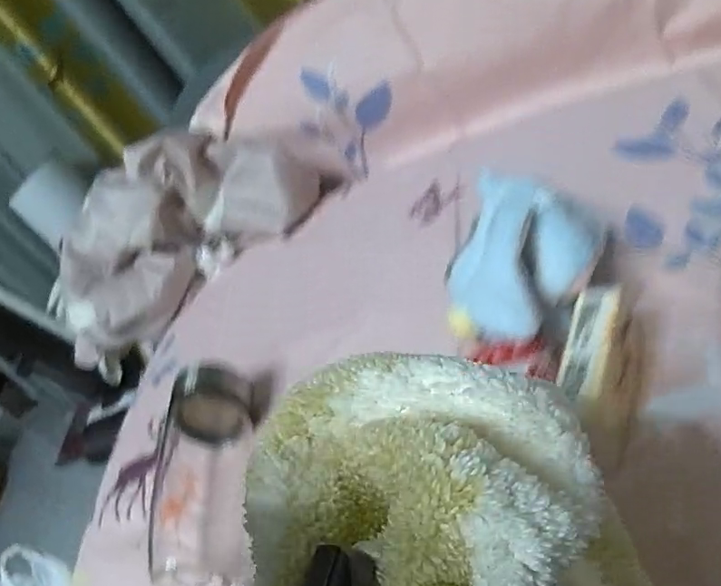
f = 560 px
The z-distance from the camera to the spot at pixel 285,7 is 958 mm.
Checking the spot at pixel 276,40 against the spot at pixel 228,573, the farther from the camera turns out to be the spot at pixel 276,40.
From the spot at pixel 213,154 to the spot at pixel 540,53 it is 371 mm.
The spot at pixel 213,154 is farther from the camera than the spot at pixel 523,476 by 529 mm.
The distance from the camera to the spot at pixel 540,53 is 531 mm.
